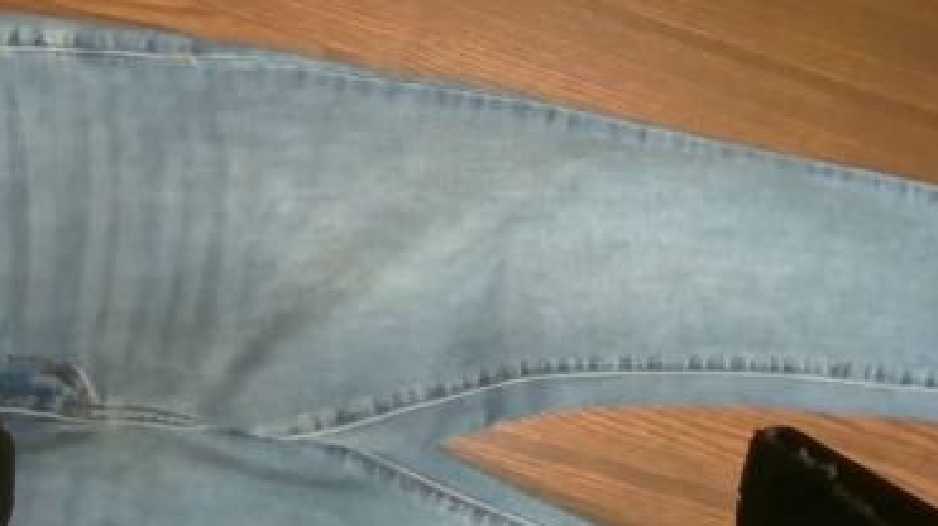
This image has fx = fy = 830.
Question: Test item: indicate whether the denim near (264, 264) is located left or right of the gripper.
Answer: left

Question: What forward advance puts the fingertips level with the denim near (264, 264)? [millimetres]
Answer: 330

